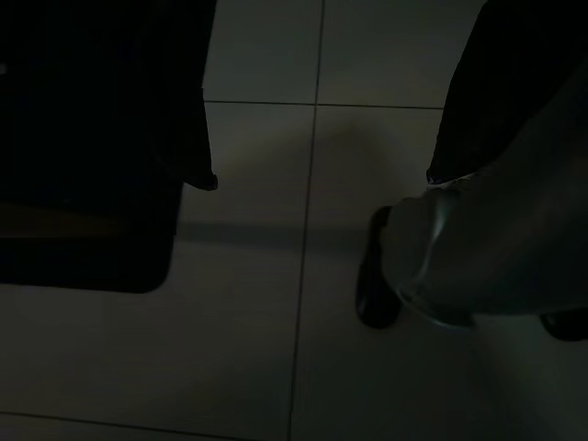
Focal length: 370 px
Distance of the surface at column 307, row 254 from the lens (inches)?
Approx. 21.9 in.
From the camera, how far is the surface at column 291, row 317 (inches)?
Approx. 21.0 in.
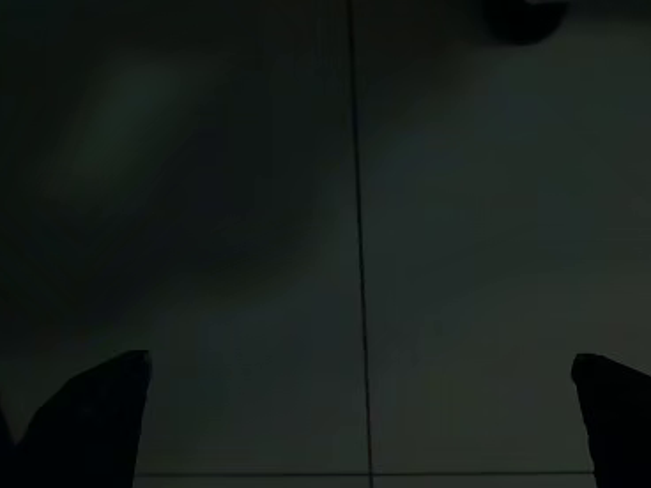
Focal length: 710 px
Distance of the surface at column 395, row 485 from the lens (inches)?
Approx. 28.4 in.
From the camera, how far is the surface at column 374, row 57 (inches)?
Approx. 21.6 in.
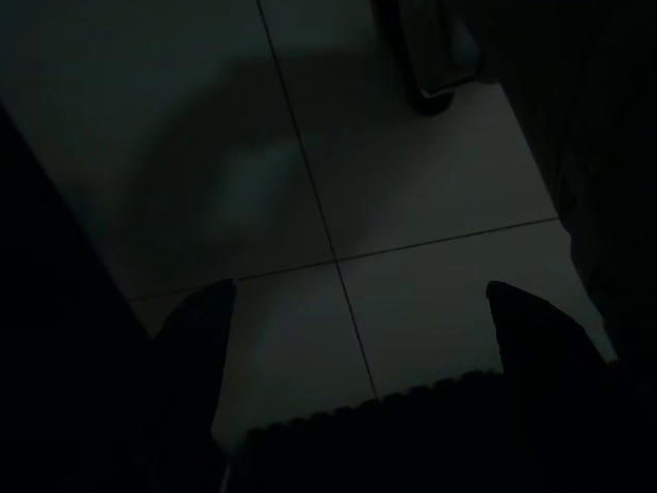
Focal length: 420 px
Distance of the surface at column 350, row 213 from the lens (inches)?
Approx. 24.2 in.
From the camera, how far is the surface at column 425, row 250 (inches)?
Approx. 25.3 in.
